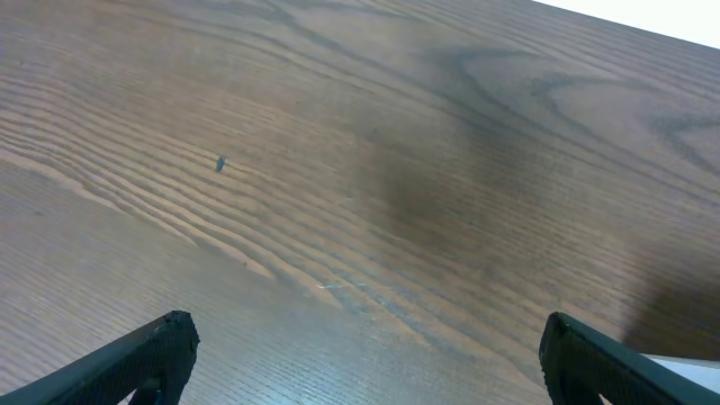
Input: In the gripper's camera frame: up or down to point at the white strip seen at column 664, row 23? Use a full sentence.
Output: In the camera picture, the jaws need to travel toward the white strip seen at column 664, row 23 by going up.
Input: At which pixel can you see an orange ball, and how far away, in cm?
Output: The camera can't see the orange ball from here.
